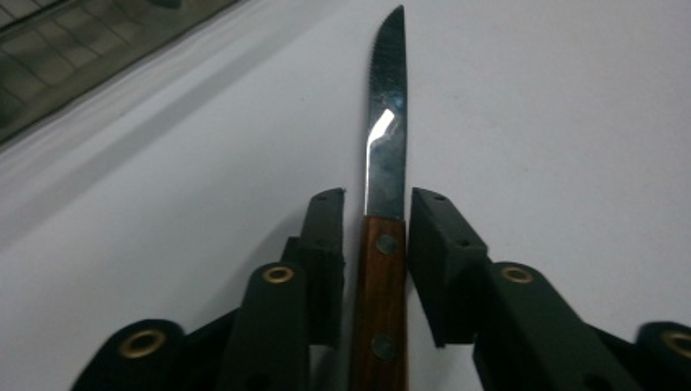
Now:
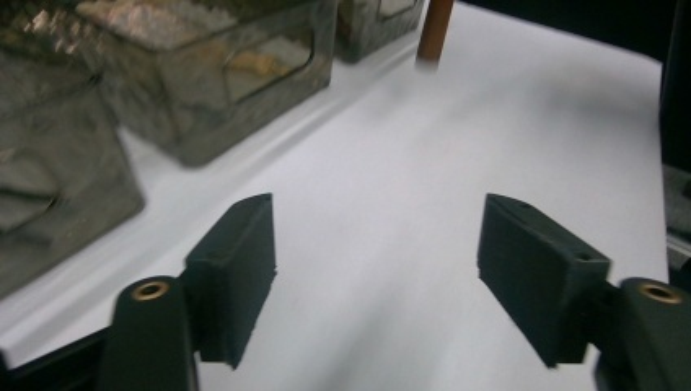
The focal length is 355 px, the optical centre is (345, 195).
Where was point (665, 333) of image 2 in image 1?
on the gripper
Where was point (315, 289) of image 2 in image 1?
[478, 80]
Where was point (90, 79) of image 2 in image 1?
out of view
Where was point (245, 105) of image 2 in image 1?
out of view
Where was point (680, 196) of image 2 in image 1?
out of view
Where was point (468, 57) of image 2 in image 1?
out of view
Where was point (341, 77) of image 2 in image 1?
out of view
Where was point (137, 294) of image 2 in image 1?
on the gripper
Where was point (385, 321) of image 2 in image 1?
[562, 119]
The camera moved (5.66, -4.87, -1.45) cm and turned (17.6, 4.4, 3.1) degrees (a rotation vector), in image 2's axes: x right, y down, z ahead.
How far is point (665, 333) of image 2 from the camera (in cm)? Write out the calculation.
Same point in image 1: it moves with the camera, so can't triangulate
Depth ≈ 5.4 cm
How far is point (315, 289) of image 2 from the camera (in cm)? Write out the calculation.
Same point in image 1: (478, 80)
Lens distortion: small
With the camera's turn undone = (478, 80) rotated by (-17.6, -4.4, -3.1) degrees = (439, 188)
Shift in x = 439 − 315 = 124 px
Pixels from centre = 439 − 345 = 94 px
Depth = (focal length × move right − pixels from centre × move ahead) ÷ shift = (355 × 5.66 − 94 × (-1.45)) ÷ 124 = (2009.3 − (-136.3)) ÷ 124 = 2145.6 ÷ 124 = 17.3 cm
